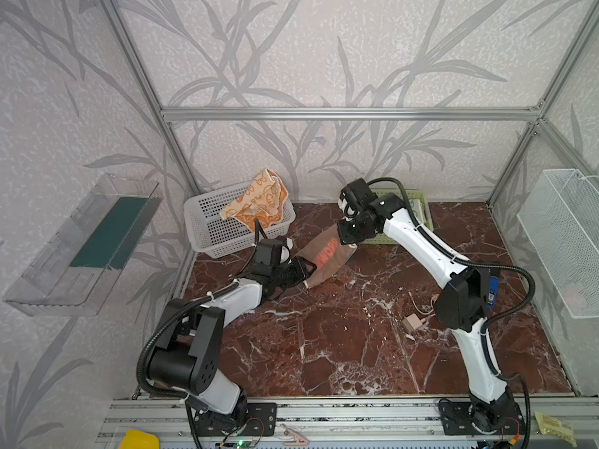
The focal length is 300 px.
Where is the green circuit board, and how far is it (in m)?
(239, 444), 0.725 m
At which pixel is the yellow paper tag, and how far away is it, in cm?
(548, 426), 73.5 cm
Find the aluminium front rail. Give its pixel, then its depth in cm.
(296, 420), 77.1 cm
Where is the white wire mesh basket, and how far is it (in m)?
(584, 264), 0.807 m
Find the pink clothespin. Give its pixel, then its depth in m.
(302, 441), 0.720 m
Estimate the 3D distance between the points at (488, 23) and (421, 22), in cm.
17.8
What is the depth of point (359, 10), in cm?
78.2
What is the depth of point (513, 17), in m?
0.796
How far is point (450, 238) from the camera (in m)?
1.136
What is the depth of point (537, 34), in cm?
82.1
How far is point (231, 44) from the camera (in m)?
0.841
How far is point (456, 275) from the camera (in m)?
0.555
